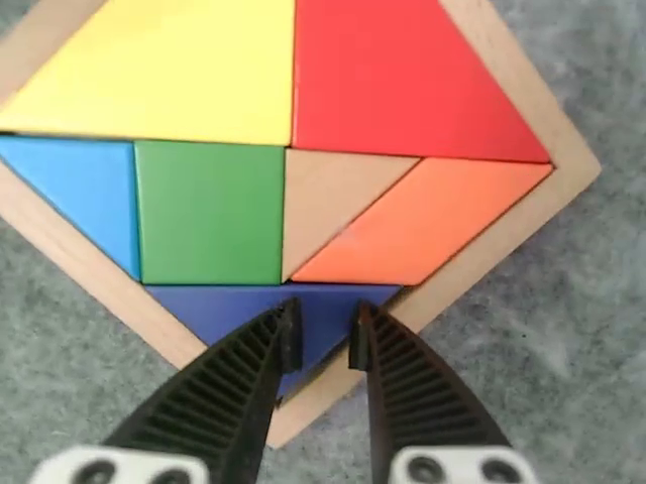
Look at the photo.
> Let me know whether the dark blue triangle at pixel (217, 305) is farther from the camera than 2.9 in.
yes
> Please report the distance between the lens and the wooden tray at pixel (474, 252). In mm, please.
The depth is 122 mm.
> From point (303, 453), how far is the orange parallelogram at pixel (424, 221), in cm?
They're about 8.0 cm apart.
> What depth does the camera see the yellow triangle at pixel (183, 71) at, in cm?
I'd say 10.4 cm.
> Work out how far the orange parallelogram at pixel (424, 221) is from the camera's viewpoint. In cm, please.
Somewhere near 11.8 cm.
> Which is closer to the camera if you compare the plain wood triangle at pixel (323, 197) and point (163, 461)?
Point (163, 461) is closer.
